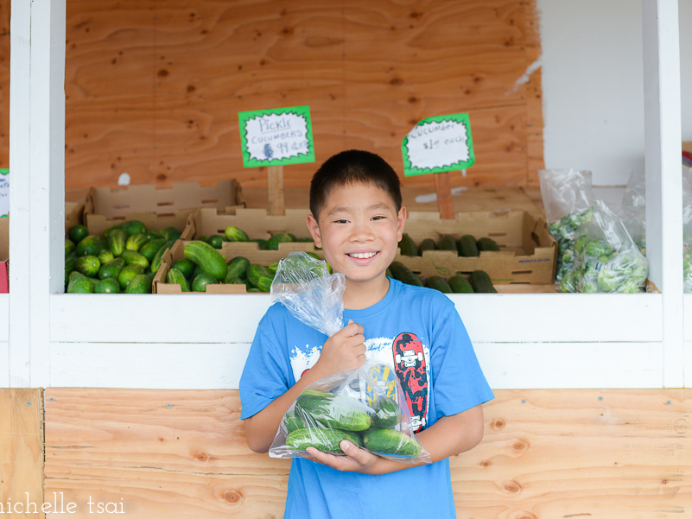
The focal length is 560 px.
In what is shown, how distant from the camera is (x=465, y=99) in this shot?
3.52 m

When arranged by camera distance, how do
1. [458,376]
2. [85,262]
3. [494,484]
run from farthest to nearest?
[85,262] > [494,484] > [458,376]

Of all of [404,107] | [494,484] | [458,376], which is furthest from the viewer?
[404,107]

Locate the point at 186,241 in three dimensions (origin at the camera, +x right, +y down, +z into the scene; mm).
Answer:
(-673, -76, 2375)

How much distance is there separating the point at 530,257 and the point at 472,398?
1.17 m

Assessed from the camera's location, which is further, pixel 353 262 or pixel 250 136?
pixel 250 136

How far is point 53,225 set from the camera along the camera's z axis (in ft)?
5.86

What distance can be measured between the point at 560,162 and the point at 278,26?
1983 millimetres

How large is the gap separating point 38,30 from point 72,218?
4.13 ft

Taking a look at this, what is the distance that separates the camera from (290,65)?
361cm

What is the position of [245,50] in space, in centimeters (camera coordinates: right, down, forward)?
(-64, -135, 362)

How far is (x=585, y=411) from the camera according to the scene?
1.72m

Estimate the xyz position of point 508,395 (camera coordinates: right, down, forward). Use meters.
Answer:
(0.50, 0.42, 1.73)

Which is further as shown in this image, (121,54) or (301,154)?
(121,54)

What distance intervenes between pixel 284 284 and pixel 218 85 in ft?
8.76

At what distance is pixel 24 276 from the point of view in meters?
1.77

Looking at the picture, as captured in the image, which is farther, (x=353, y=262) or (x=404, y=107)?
(x=404, y=107)

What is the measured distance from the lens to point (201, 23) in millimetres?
3632

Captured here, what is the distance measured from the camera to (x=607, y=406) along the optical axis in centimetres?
171

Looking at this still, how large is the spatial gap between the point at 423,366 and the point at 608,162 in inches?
107

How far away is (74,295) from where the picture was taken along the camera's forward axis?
5.80ft

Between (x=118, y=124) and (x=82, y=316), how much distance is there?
2.29 m

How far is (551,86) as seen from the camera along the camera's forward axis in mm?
3464
